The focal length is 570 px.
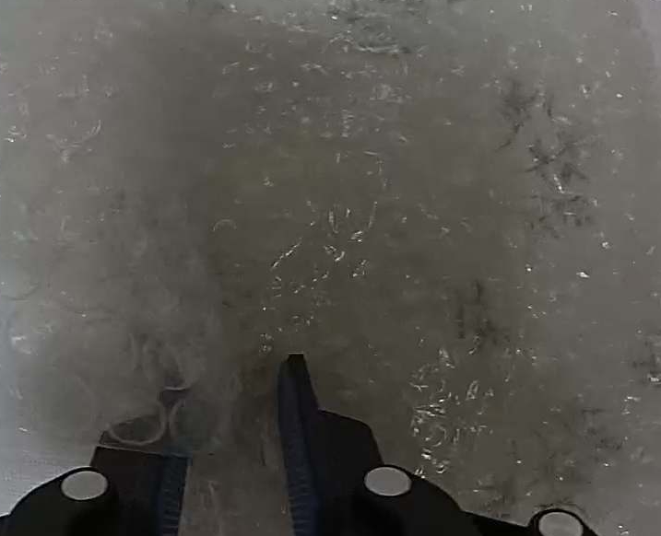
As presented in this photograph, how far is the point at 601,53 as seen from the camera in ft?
0.521

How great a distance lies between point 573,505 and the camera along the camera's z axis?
0.135m

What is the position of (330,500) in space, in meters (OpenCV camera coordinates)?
(0.001, 0.035, 0.081)

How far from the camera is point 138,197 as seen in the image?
0.134m

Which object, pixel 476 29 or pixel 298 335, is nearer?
pixel 298 335

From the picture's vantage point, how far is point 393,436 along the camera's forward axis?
13.2cm

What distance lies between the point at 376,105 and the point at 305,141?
22 mm

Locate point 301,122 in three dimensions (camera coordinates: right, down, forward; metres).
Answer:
(-0.007, -0.037, 0.142)

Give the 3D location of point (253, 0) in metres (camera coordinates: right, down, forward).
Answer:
(-0.020, -0.076, 0.147)

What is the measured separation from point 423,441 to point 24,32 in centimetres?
15.7

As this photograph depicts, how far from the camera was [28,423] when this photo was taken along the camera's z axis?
0.122 m

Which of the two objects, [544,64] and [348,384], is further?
[544,64]

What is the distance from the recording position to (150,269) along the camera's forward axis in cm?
13.2

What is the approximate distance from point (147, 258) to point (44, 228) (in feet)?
0.094

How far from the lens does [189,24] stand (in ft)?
0.472

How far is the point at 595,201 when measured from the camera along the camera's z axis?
14.9cm

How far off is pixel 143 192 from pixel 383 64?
73 mm

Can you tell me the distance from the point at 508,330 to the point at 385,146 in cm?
5.6

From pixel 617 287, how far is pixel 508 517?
68mm

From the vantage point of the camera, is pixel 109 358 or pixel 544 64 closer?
pixel 109 358

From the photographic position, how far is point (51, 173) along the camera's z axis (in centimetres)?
13.3
